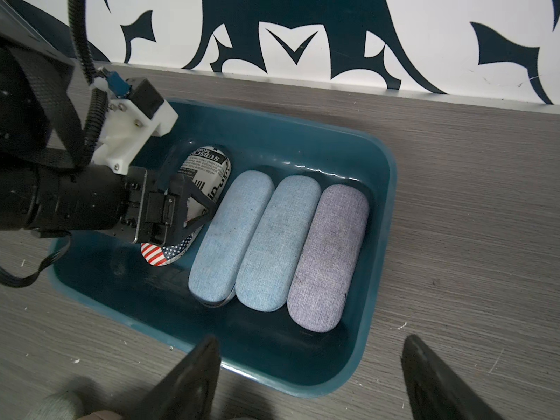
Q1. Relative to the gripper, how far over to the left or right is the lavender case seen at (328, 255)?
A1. The off-center distance of the lavender case seen at (328, 255) from the gripper centerline is 1.3 cm right.

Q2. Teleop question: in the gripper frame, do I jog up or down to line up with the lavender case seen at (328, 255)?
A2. In the tool frame, pointing straight at the lavender case seen at (328, 255) requires the gripper to move down.

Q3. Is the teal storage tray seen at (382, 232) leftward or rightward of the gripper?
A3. In this image, the teal storage tray seen at (382, 232) sits on the gripper's right.

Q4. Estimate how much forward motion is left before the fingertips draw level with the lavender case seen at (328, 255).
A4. Only counting the approach direction, the lavender case seen at (328, 255) is forward of the fingertip plane by 14.0 cm.

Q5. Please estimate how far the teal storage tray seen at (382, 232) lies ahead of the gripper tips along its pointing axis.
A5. The approach-axis offset between the TCP and the teal storage tray seen at (382, 232) is 13.0 cm.

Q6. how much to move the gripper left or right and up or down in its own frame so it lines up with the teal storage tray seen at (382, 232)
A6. To center the teal storage tray seen at (382, 232) on the tool axis, the gripper moves 6.3 cm right and 2.9 cm down.

